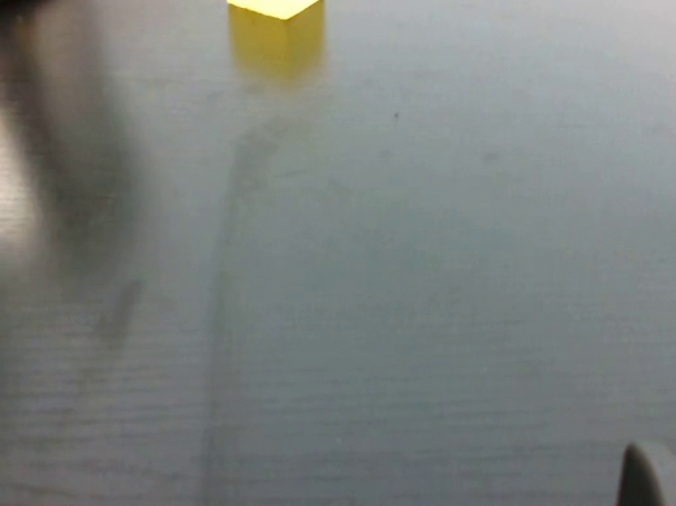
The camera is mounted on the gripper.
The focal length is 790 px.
Input: What's the depth to the point at (270,206)? A rough figure will do.
Output: Somewhere near 342 mm.
Input: Which of these is closer to the viewer: the point at (185,372) or the point at (649,48)?
Output: It looks like the point at (185,372) is nearer.
Input: Could you tell me how far apart the point at (185,372) and the point at (671,68) really are? A rough figure will do.
Output: Roughly 358 mm in a straight line.
Input: Which is at less depth: the point at (564,321) or the point at (59,3)?
Output: The nearer one is the point at (564,321).
